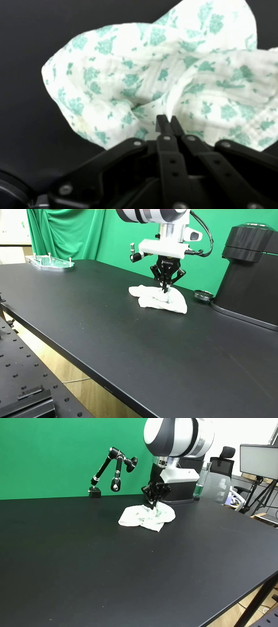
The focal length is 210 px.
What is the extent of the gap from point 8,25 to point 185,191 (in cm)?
18.8

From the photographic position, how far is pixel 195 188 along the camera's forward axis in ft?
0.291

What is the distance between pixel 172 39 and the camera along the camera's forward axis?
0.162 metres

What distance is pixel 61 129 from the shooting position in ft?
0.756

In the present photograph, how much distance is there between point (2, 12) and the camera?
17.1 cm

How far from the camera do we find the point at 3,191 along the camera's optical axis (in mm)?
272

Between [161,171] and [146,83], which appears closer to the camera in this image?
[161,171]

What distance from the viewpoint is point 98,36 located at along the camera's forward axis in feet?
0.529

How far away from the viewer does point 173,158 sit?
0.100m

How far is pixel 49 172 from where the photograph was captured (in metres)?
0.266

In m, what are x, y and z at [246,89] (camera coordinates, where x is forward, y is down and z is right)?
(0.175, -0.012, 0.086)

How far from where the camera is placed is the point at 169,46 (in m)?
0.166

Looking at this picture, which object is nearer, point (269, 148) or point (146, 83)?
point (146, 83)

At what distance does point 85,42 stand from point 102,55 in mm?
15

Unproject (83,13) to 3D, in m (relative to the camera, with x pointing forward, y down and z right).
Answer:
(0.172, -0.074, -0.045)

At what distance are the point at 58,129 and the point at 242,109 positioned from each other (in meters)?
0.183

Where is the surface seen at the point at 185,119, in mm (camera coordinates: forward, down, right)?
(184, 13, 40)

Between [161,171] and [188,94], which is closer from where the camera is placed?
[161,171]

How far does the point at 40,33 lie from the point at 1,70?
0.056 m

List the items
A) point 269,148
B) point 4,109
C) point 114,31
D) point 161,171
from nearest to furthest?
point 161,171
point 114,31
point 4,109
point 269,148

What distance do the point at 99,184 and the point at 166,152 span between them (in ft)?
0.116

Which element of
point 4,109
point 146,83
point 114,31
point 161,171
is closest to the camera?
point 161,171

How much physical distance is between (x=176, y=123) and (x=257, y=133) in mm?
78
